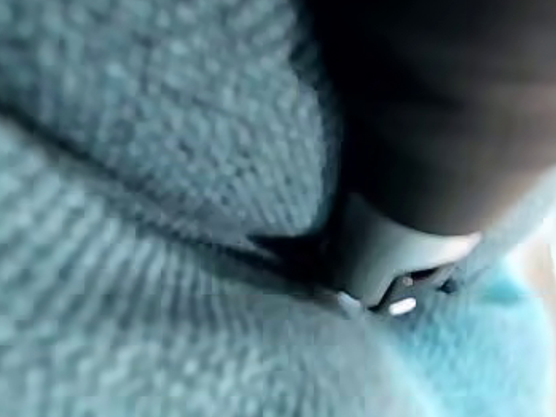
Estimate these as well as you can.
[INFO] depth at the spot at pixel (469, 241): 8.1 centimetres
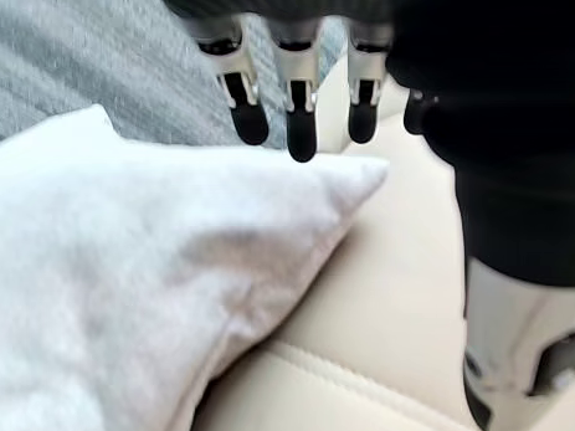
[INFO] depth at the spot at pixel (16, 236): 21.8 centimetres
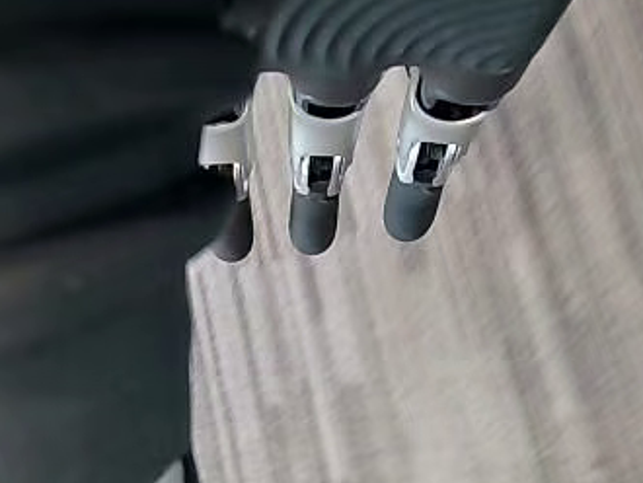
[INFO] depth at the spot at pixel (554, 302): 57.5 centimetres
